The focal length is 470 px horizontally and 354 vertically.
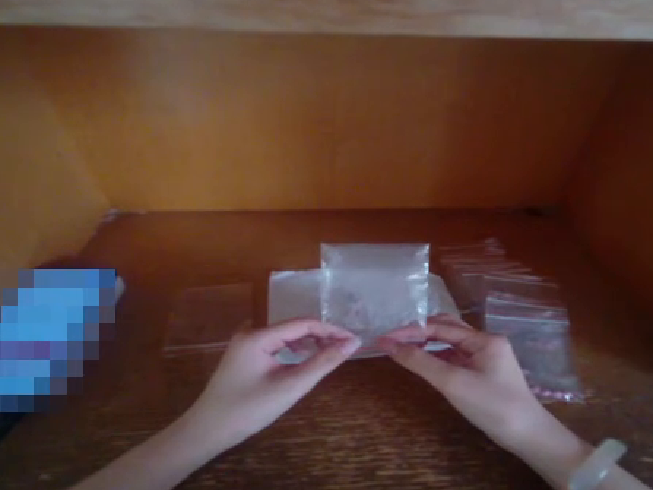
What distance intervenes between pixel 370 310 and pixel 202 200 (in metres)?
0.297

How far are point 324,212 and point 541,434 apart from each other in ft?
1.414

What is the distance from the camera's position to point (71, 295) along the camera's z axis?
398 mm

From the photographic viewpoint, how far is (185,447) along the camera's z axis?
0.881 ft

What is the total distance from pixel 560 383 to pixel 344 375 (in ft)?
0.551

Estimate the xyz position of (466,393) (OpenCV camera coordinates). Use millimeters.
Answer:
(85, 118, 267)

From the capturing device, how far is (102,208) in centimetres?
57.2

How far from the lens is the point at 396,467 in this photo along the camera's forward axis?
294 millimetres

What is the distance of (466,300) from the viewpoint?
16.93 inches

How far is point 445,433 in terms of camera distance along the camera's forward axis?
313 mm

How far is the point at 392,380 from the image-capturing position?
350 millimetres

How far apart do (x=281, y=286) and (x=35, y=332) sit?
0.654 feet

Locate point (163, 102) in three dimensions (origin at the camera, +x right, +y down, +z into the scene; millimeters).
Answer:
(-159, -188, 494)

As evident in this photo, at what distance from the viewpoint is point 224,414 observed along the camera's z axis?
27.6 centimetres

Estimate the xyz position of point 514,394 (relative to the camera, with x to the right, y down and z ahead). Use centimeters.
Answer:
(11.3, 11.9, 26.4)

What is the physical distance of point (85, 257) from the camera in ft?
1.741
